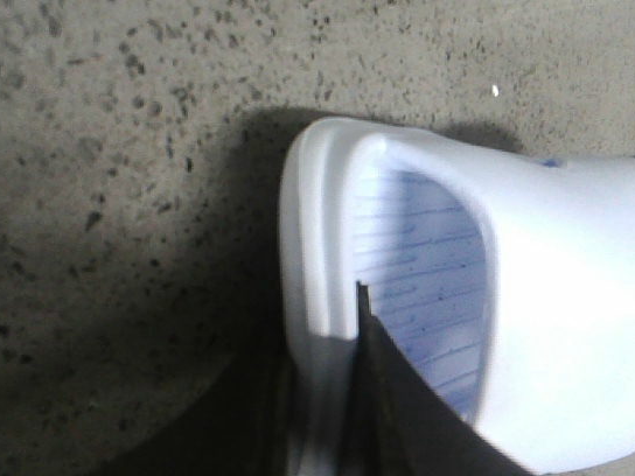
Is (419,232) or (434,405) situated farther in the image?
(419,232)

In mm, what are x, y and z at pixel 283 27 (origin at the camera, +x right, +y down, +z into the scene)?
(-8, -48, 130)

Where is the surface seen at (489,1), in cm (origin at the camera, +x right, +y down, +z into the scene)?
(6.0, -8.2, 19.8)

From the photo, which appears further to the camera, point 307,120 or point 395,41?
point 395,41

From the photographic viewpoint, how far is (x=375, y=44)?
0.504 feet

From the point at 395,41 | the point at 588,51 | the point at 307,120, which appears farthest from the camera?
the point at 588,51

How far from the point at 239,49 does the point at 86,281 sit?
5.7 centimetres

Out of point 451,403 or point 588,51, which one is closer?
point 451,403

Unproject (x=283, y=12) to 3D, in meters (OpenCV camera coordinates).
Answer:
(-0.008, -0.051, 0.129)

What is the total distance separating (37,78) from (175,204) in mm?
32

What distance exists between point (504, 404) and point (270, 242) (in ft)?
0.23

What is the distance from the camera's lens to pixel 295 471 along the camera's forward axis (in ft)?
0.38

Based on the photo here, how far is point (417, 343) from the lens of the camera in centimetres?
16.8

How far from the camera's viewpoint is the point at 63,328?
98 mm

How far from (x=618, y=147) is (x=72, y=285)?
29.7 centimetres

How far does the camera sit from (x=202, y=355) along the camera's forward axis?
11.8 centimetres

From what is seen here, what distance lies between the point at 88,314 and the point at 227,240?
0.104ft

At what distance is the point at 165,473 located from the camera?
6.3cm

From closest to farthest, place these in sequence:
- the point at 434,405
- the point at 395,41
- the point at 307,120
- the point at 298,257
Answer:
the point at 434,405, the point at 298,257, the point at 307,120, the point at 395,41

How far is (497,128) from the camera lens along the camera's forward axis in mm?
206

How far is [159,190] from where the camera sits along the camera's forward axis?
0.11m

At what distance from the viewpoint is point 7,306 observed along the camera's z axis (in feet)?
0.30

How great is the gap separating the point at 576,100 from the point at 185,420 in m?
0.24
